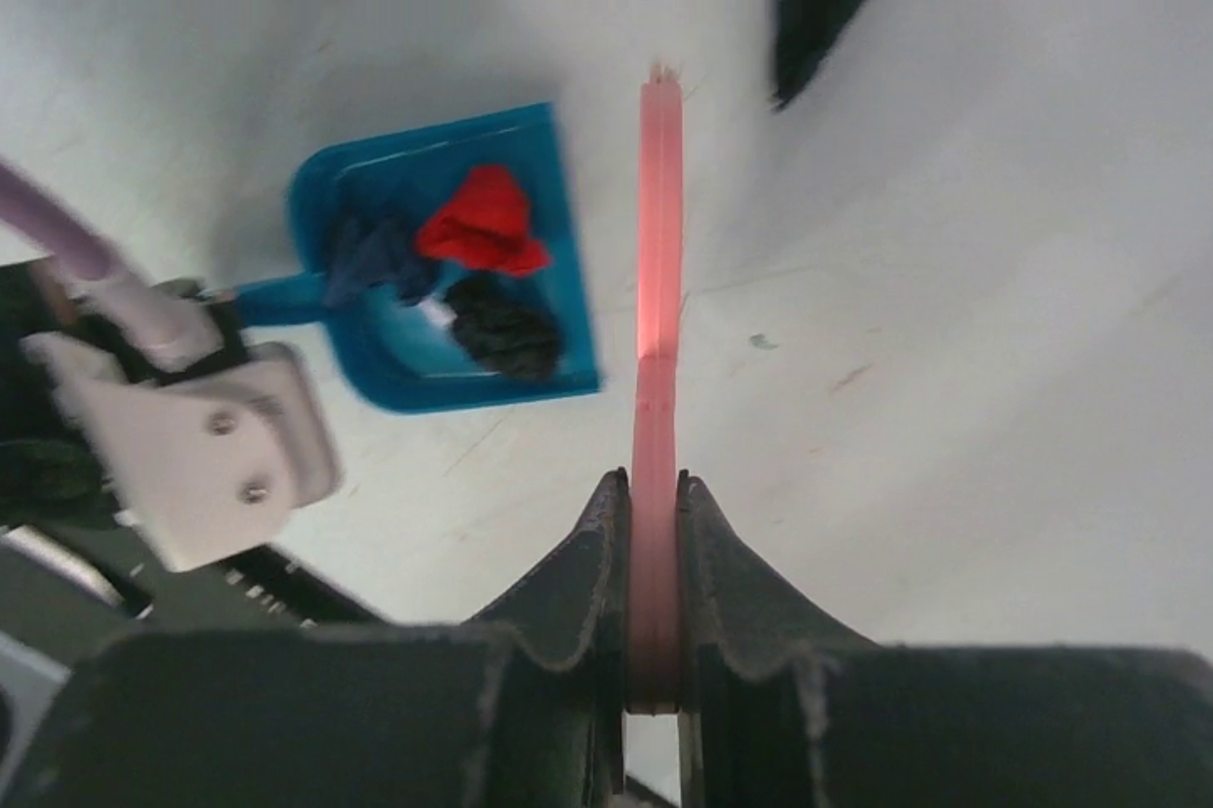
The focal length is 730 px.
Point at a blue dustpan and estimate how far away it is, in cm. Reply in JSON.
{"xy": [391, 175], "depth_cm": 30.6}
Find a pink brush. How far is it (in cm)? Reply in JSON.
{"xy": [654, 526], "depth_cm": 11.3}
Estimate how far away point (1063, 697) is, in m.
0.032
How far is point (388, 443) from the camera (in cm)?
35.7
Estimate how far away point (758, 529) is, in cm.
37.9
